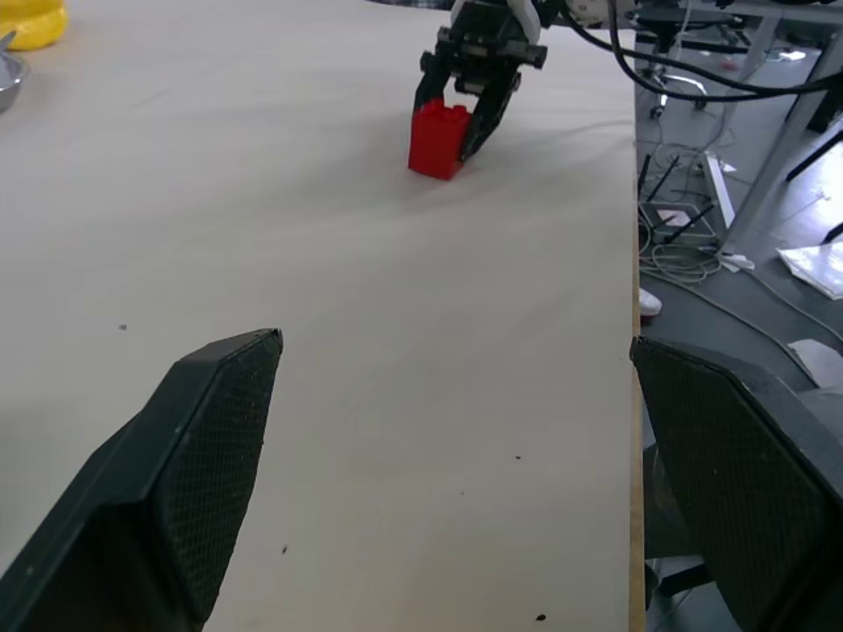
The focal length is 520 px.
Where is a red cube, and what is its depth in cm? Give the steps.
Pixel: (437, 136)
Edges: (428, 175), (445, 105)
Size in the image = sqrt((445 - 428)^2 + (175 - 105)^2) = 72 px
True size ≈ 4.6 cm
Distance from the camera = focal length * true size / size in the image = 520 * 4.6 / 72 = 33.2 cm
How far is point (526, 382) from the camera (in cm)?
21.3
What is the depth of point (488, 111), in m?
0.35
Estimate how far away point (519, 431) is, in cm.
19.4
